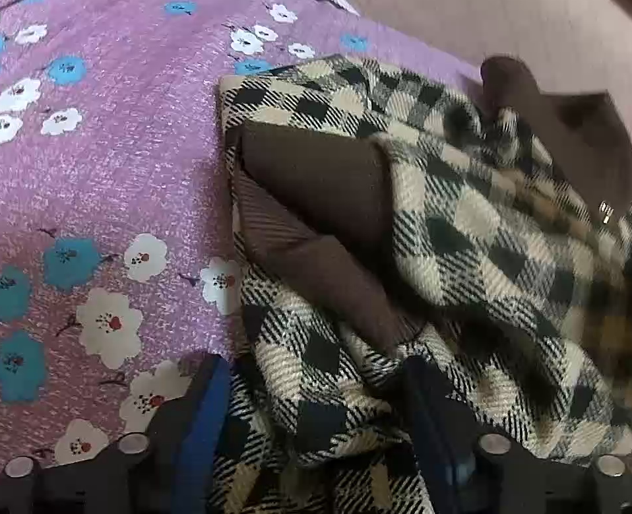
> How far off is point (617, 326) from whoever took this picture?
About 5.2 in.
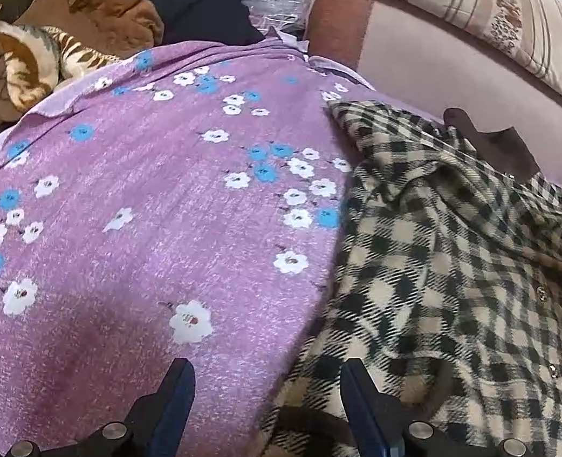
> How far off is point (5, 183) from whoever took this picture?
About 7.9 in.
